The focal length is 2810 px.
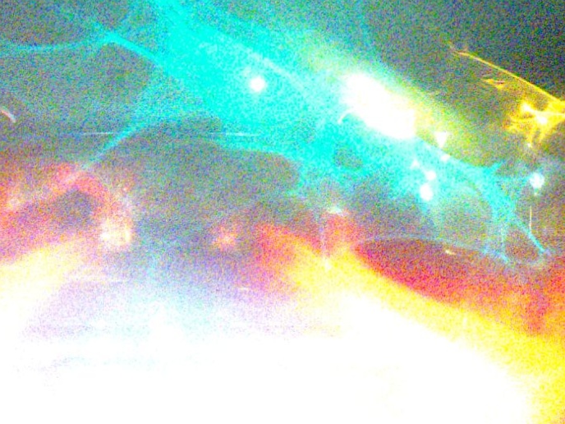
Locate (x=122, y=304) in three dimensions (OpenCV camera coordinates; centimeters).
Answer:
(-42, 24, 732)

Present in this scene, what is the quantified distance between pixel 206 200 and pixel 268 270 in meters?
0.25

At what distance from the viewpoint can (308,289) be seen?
7.32 m

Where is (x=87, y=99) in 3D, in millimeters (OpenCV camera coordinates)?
(-507, -289, 7299)

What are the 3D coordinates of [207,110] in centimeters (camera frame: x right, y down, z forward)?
(-20, -27, 743)

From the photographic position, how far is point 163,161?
7.51m

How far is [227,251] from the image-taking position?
7283mm

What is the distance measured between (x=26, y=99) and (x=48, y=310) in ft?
1.78

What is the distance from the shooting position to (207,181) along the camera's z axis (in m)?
7.36

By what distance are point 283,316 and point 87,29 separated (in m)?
0.90

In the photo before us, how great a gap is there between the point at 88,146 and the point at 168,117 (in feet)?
0.75

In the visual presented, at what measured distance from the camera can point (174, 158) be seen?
766 cm

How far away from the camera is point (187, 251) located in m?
7.30

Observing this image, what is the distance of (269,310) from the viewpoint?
23.9 ft

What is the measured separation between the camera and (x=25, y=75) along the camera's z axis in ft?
23.9

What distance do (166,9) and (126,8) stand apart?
0.37ft

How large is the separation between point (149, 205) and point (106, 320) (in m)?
0.36

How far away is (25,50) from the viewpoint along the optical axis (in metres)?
7.27
